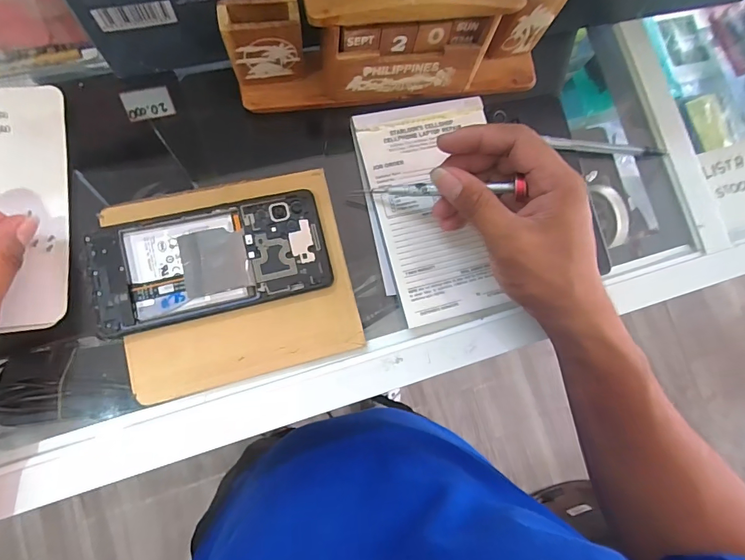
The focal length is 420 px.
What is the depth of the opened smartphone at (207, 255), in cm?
29.2
